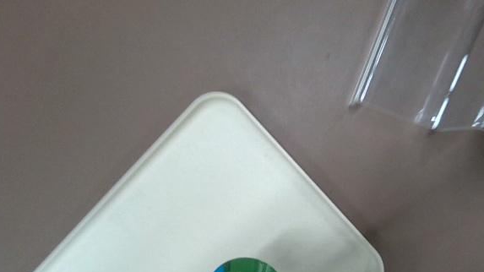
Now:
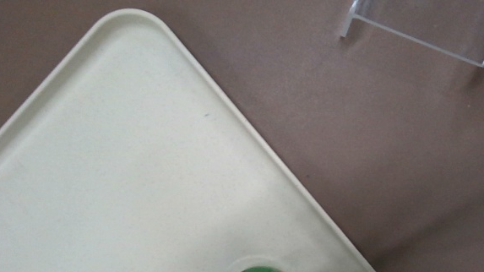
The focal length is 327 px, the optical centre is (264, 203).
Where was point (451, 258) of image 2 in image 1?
[421, 240]
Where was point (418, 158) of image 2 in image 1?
[399, 179]
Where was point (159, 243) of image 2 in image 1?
[235, 238]
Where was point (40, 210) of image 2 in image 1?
[154, 219]
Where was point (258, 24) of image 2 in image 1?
[297, 99]
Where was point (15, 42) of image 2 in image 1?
[137, 111]
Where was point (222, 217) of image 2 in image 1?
[276, 220]
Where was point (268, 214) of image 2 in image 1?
[306, 217]
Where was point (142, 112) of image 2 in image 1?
[223, 155]
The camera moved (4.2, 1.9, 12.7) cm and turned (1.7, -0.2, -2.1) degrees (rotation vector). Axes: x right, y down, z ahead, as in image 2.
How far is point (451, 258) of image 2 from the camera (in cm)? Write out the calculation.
In image 1: (421, 240)
Lens distortion: small
With the camera's turn undone = (421, 240) rotated by (-1.7, 0.2, 2.1) degrees = (421, 256)
Parallax in x = 421 - 451 = -30 px
Pixels from centre = 421 - 264 = 157 px
Depth = (focal length * move right - pixels from centre * move ahead) / parallax = (327 * 4.2 - 157 * 12.7) / (-30) = (1373.4 - 1993.9) / (-30) = -620.5 / (-30) = 20.7 cm
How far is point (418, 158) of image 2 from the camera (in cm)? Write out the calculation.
In image 1: (399, 179)
Lens distortion: small
With the camera's turn undone = (399, 179) rotated by (-1.7, 0.2, 2.1) degrees = (401, 194)
Parallax in y = 194 - 158 = 36 px
Pixels from centre = 194 - 203 = -9 px
Depth = (focal length * move down - pixels from centre * move ahead) / parallax = (327 * 1.9 - (-9) * 12.7) / 36 = (621.3 - (-114.3)) / 36 = 735.6 / 36 = 20.4 cm
